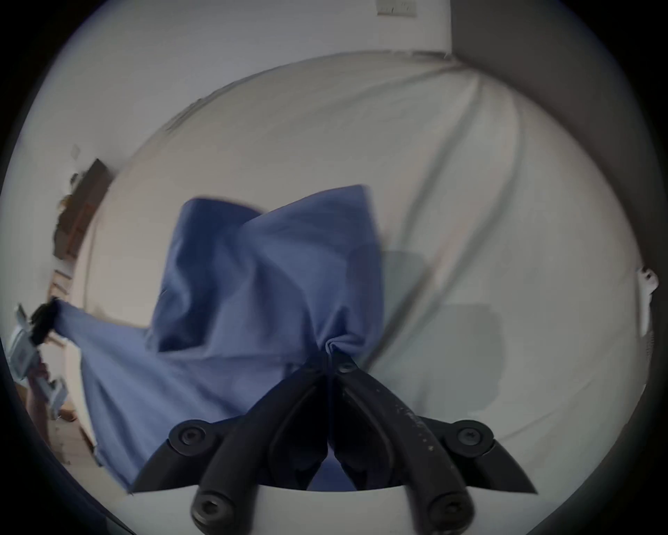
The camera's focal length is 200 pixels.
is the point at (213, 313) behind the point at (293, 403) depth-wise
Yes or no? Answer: yes
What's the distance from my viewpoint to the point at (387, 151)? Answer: roughly 167 mm
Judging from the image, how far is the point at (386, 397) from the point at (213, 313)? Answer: roughly 149 mm
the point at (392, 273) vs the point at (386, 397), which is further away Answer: the point at (392, 273)
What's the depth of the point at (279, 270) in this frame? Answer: roughly 141 mm
